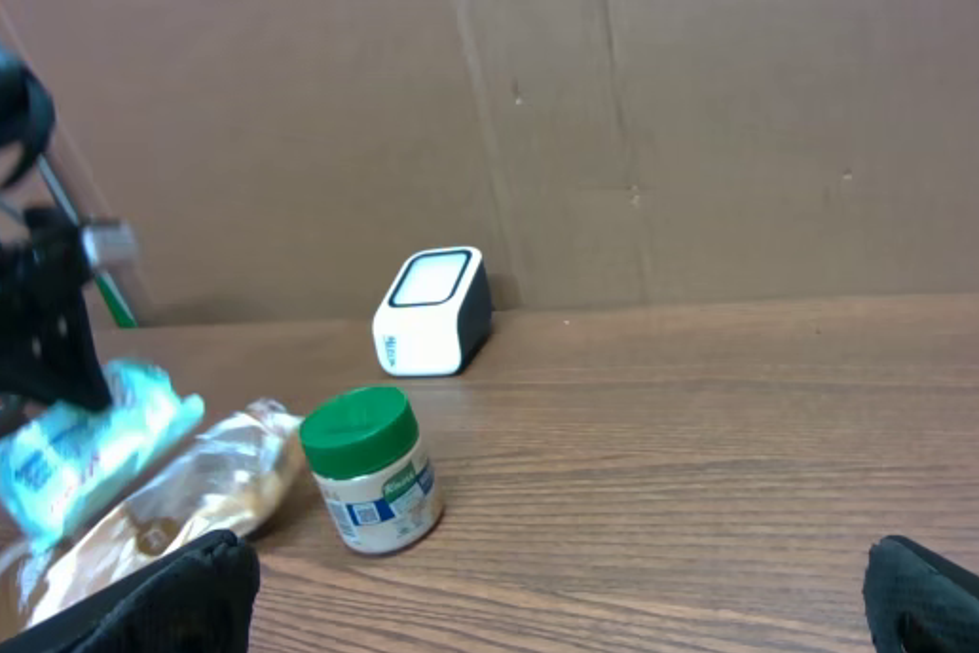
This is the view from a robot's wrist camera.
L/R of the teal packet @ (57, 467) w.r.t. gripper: left
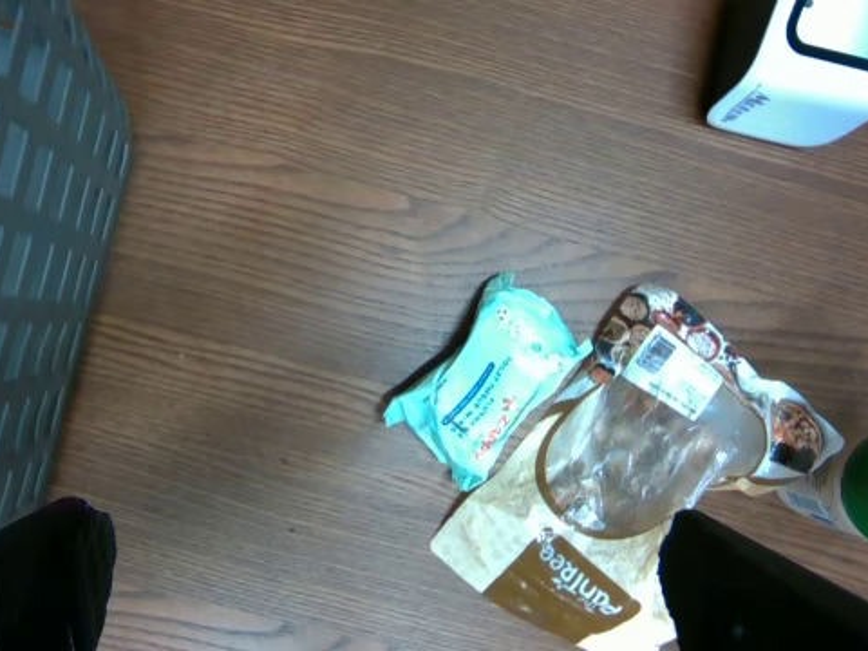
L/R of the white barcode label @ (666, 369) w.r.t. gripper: right
